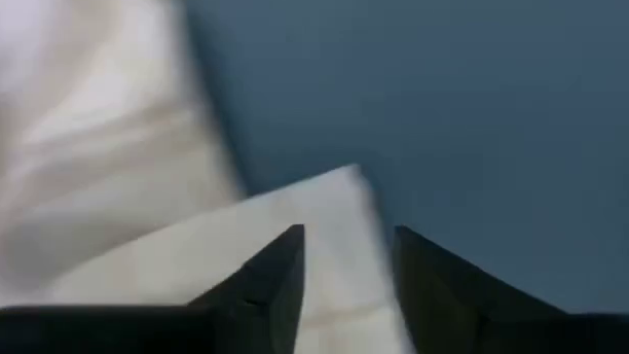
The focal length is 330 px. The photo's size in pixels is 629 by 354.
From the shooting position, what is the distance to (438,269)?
0.074m

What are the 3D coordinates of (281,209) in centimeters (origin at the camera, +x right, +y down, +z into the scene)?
(-1.6, 1.6, 16.5)

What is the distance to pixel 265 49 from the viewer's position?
0.139 metres

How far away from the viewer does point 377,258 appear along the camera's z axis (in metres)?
0.167

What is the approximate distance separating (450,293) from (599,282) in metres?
0.137

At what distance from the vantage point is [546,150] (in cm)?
13.4

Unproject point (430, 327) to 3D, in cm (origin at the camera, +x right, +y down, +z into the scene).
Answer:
(2.7, 3.5, 7.6)

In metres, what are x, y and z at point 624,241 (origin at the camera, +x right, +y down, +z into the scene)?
(0.135, 0.028, 0.142)

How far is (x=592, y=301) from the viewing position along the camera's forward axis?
15.6 centimetres

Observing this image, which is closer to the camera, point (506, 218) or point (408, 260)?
point (408, 260)

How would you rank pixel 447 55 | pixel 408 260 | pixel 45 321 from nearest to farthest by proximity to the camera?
pixel 45 321
pixel 408 260
pixel 447 55

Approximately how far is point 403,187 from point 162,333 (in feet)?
0.425

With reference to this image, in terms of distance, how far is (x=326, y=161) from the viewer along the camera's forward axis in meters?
0.153

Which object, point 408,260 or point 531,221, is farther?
point 531,221

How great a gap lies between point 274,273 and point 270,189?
3.70 inches

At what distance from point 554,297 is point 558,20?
0.125m

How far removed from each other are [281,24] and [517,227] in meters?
0.135

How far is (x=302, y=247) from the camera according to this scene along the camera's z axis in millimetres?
88

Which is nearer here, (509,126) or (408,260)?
(408,260)

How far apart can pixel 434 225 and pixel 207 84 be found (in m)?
0.122

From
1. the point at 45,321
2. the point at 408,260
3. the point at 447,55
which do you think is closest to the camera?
the point at 45,321

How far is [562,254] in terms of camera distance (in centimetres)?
15.0

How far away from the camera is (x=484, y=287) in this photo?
0.215 ft
